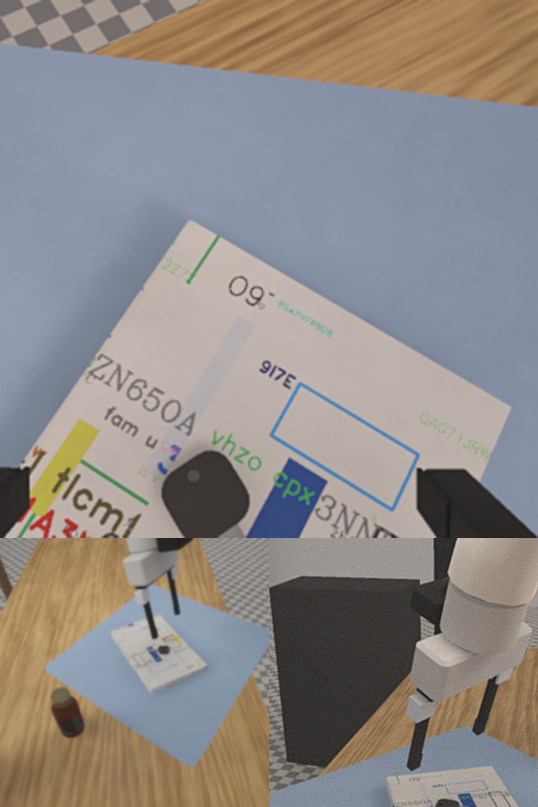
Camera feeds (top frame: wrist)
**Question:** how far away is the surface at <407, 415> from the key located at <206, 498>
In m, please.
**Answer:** 0.075 metres

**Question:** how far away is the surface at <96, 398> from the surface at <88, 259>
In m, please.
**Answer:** 0.060 metres

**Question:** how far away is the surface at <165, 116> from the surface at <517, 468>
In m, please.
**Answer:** 0.198 metres

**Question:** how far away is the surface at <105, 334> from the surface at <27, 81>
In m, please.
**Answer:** 0.118 metres

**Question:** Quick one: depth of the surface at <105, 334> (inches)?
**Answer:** 9.4 inches

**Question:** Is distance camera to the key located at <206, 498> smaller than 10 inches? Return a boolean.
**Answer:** True

